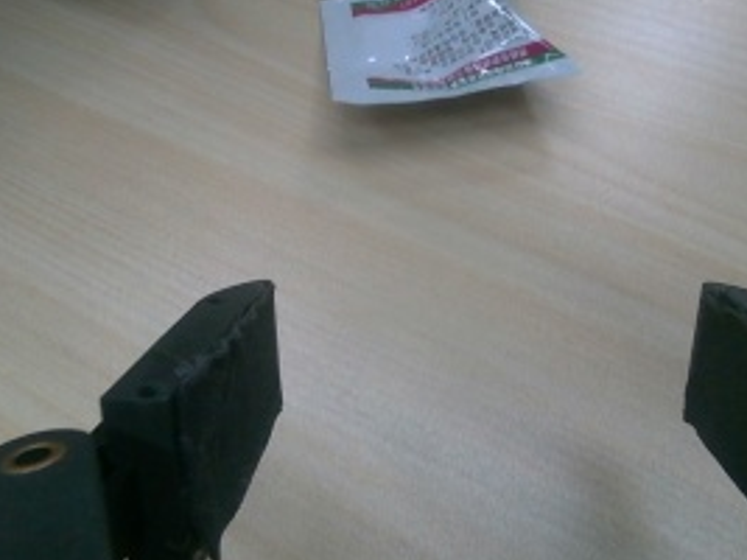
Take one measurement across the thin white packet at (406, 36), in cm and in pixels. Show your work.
Actual size: about 6.0 cm
Edges: (329, 52), (518, 15)
Size in the image = sqrt((518 - 329)^2 + (52 - 15)^2) = 193 px
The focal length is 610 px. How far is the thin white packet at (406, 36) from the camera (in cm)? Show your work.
Distance = focal length * actual size / size in the image = 610 * 6.0 / 193 = 19.0 cm
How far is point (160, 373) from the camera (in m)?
0.068
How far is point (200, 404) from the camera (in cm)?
6.8
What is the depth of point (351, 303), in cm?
14.8
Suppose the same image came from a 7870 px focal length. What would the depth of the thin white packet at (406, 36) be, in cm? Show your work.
Distance = focal length * actual size / size in the image = 7870 * 6.0 / 193 = 244.7 cm
